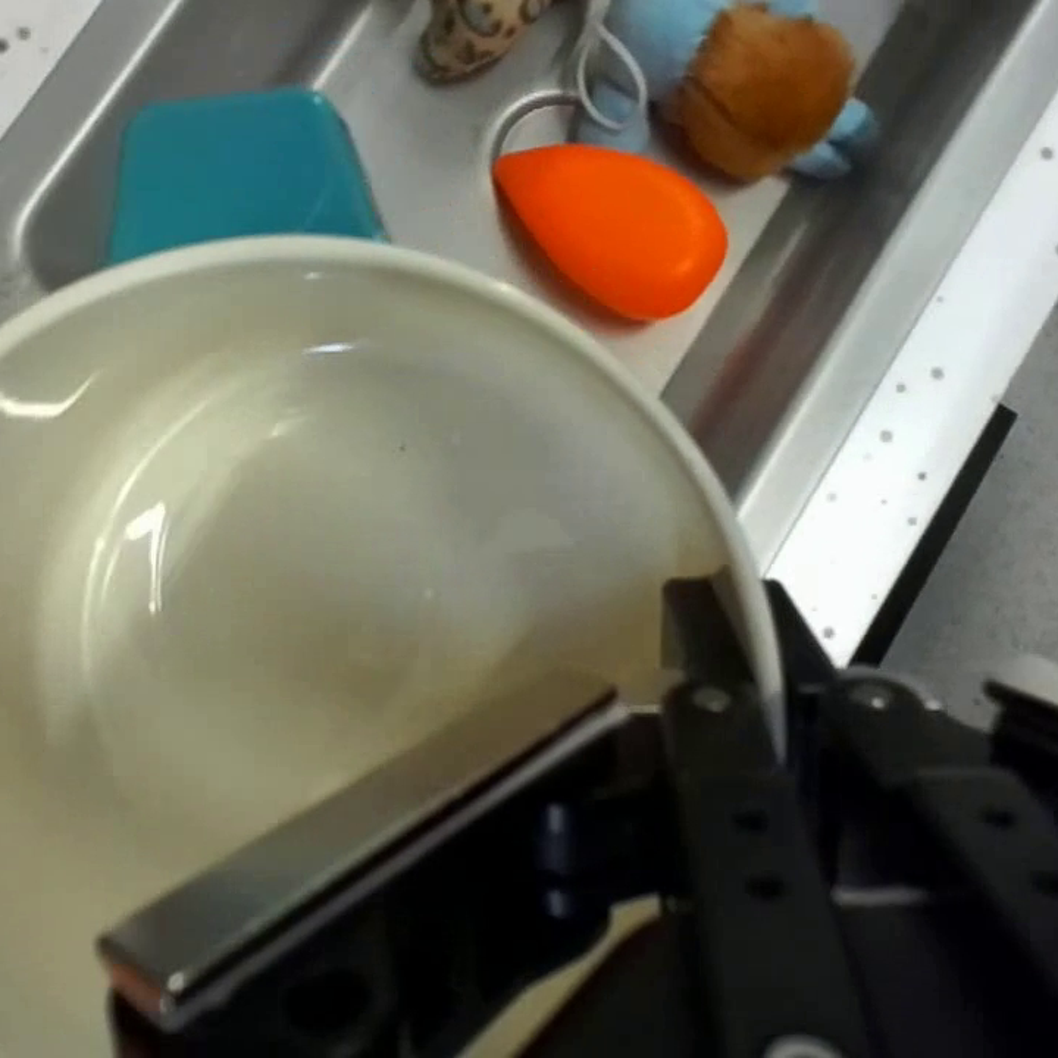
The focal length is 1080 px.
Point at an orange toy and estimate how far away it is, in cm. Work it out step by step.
Position in the image: (622, 222)
Edge pixels: (524, 152), (705, 287)
Apparent span = √((705 − 524)² + (287 − 152)²) = 226 px
Real span ≈ 6.4 cm
Distance from the camera = focal length × real span / apparent span = 1080 × 6.4 / 226 = 30.6 cm
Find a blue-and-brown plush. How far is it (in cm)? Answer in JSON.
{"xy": [745, 63], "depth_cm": 28.0}
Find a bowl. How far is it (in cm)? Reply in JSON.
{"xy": [288, 497], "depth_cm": 17.2}
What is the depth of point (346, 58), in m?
0.306
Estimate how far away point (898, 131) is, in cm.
28.8
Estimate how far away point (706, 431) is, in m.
0.291
